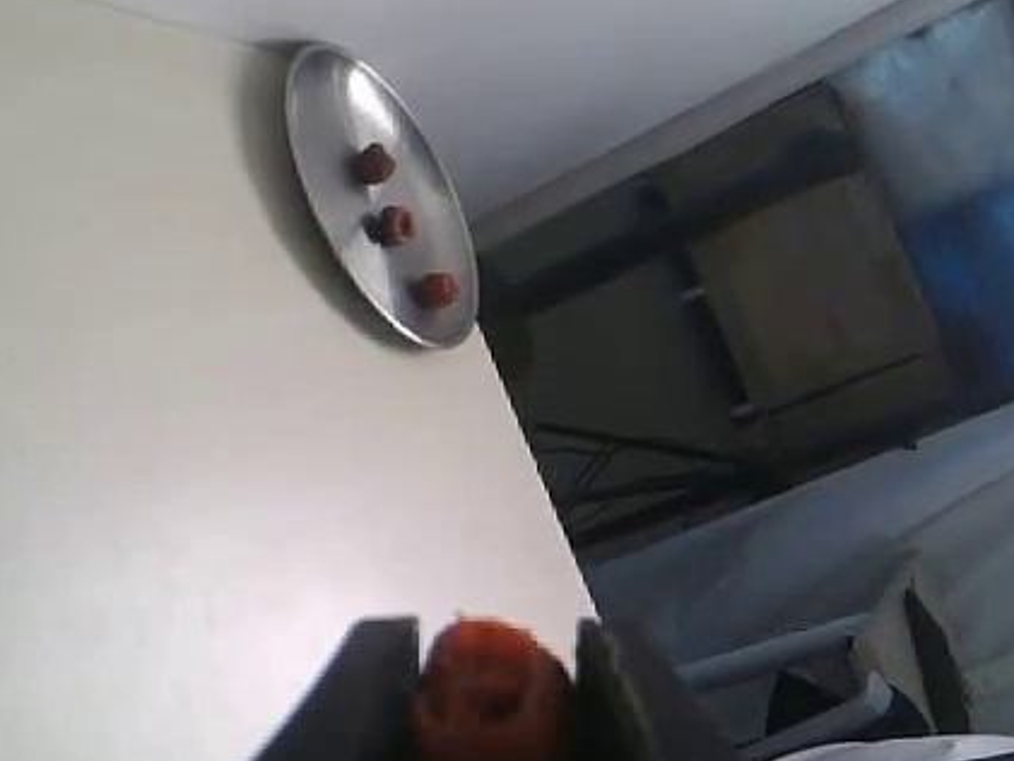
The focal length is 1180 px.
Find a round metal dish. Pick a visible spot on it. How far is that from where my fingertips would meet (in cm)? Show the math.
Where the fingertips would meet: pixel (510, 704), depth ≈ 12.0 cm
Round metal dish: pixel (340, 107), depth ≈ 77.0 cm
Forward = object depth - fingertip depth = 77.0 - 12.0 = 65.0 cm
Right of the fingertips ≈ -10.1 cm
Down from the fingertips ≈ -21.4 cm
Total distance = √(forward² + right² + down²) = √(65.0² + (-10.1)² + (-21.4)²) = 69.2 cm
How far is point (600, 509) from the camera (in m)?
2.549
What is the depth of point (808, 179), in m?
2.496
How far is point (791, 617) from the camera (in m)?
2.201
